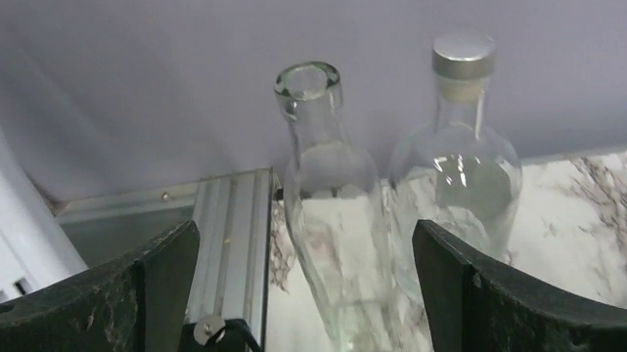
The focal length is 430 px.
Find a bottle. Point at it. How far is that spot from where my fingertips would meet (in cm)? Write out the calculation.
Where the fingertips would meet: at (307, 230), depth ≈ 14.9 cm
Bottle: at (453, 162), depth ≈ 27.3 cm
Forward = object depth - fingertip depth = 27.3 - 14.9 = 12.4 cm
Right of the fingertips ≈ 9.0 cm
Down from the fingertips ≈ -2.7 cm
Straight-line distance = √(forward² + right² + down²) = √(12.4² + 9.0² + (-2.7)²) = 15.6 cm
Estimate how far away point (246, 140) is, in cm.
48.2
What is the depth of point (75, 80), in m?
0.41
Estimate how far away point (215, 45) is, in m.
0.39
